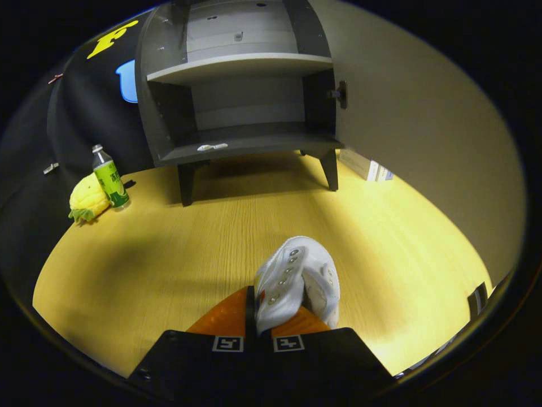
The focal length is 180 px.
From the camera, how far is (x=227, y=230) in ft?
0.980

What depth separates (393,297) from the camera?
0.172 meters

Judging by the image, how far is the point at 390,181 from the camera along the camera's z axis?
0.429 metres

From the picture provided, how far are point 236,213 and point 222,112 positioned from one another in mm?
385

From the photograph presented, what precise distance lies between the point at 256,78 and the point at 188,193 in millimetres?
433

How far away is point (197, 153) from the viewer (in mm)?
292

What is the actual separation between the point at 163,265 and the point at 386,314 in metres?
0.322

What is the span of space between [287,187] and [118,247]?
38.9 cm

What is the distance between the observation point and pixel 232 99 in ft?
1.538

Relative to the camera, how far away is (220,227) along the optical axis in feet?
1.006

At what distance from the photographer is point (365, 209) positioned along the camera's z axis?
0.332 m

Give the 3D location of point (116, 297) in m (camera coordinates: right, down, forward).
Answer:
(-0.235, 0.163, 0.169)

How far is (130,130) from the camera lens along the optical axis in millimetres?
500

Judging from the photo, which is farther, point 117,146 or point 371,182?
point 117,146

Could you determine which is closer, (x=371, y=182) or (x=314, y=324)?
(x=314, y=324)

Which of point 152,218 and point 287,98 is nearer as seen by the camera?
point 152,218

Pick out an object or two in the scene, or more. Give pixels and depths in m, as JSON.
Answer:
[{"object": "white shoe", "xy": [297, 279], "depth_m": 0.119}, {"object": "wooden floor", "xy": [164, 254], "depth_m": 0.253}]

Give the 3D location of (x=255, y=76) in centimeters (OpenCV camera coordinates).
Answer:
(-3.6, -41.4, 40.2)
